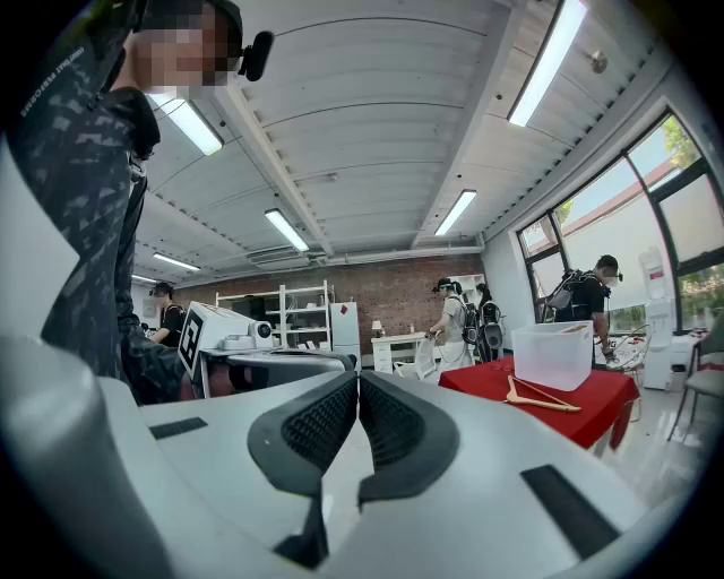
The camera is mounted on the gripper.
What's the camera depth reading for the spot at pixel (508, 193) in feet? Reply in plain English.
The distance between the lens and the spot at pixel (508, 193) is 8.0 feet.
How far away does the spot at pixel (408, 270) sit from the point where this was shot in feet? Reply in plain English.
The depth of the spot at pixel (408, 270) is 13.4 feet.
need distance the spot at pixel (389, 287) to the spot at pixel (519, 290)
Give it in feet. Reply in plain English.
Going straight from the spot at pixel (389, 287) to the spot at pixel (519, 290) covers 9.8 feet.
What's the depth of the spot at pixel (389, 287) in this frame in feet? Reply in plain English.
Seen from the camera, the spot at pixel (389, 287) lies at a depth of 13.2 feet.
i need the depth for the spot at pixel (519, 290)
Give it in feet. Reply in plain English.
The depth of the spot at pixel (519, 290) is 9.6 feet.
The spot at pixel (347, 276) is how far from the camera in feet? Reply in plain English.
The camera is separated from the spot at pixel (347, 276) by 13.5 feet.
depth from camera for the spot at pixel (385, 269)
Give it in feet. Reply in plain English.
The camera is separated from the spot at pixel (385, 269) by 13.6 feet.
